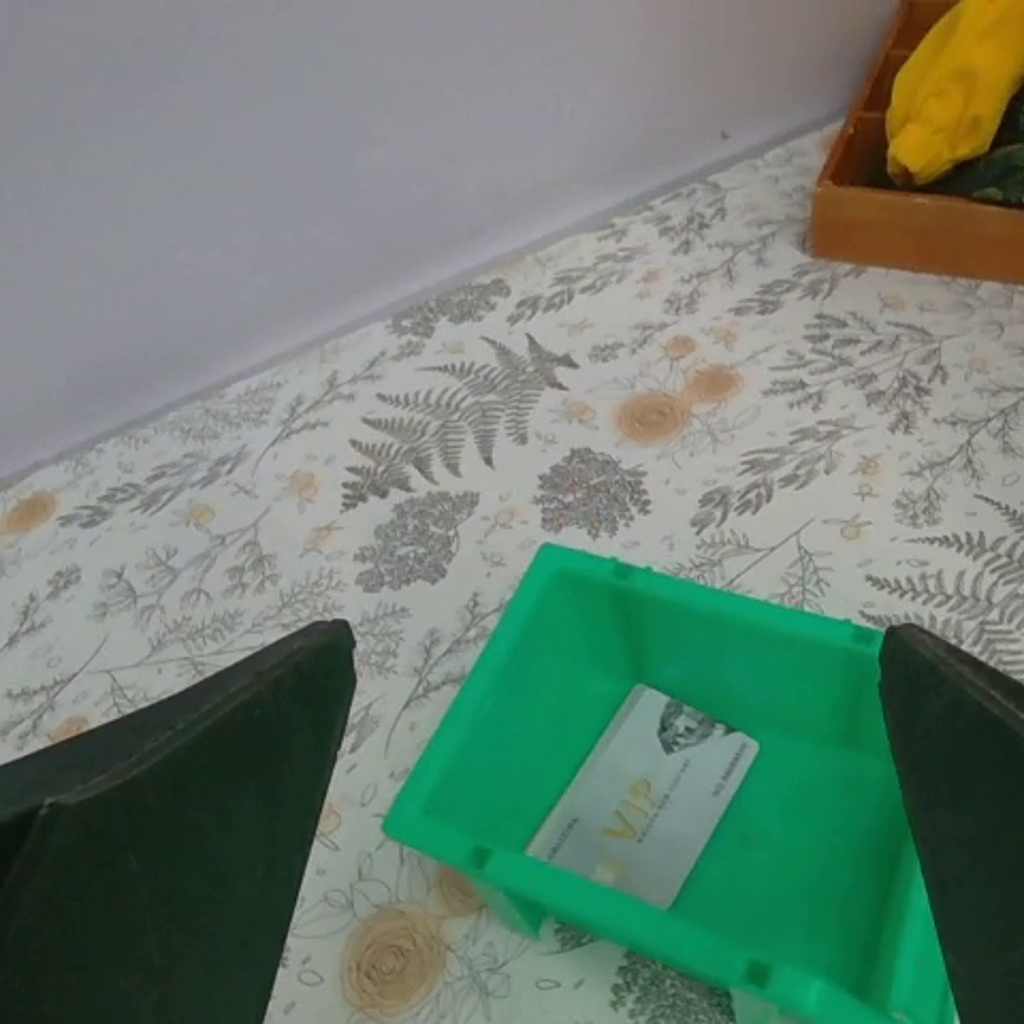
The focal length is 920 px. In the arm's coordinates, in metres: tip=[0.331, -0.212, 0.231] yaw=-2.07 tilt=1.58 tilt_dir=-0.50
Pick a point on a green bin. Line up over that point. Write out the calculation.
Green bin: at (702, 611)
Where the gripper would land: (688, 920)
Offset right in the image ≈ 0.009 m
Offset up in the image ≈ 0.104 m
Image right, in the arm's axes = (cos(yaw), sin(yaw)) = (cos(-2.07), sin(-2.07)) = (-0.479, -0.878)
Image up, in the arm's axes = (-sin(yaw), cos(yaw)) = (0.878, -0.479)
Move = offset right × image right + offset up × image up = 0.009 × (-0.479, -0.878) + 0.104 × (0.878, -0.479) = (0.087, -0.058) m
Goal = tip + move = (0.331, -0.212) + (0.087, -0.058) = (0.418, -0.270) m
Length of the move = √(0.087² + (-0.058)²) = 0.105 m
Lined up before moving (within 0.02 m)? 0.105 ≥ 0.02, so no
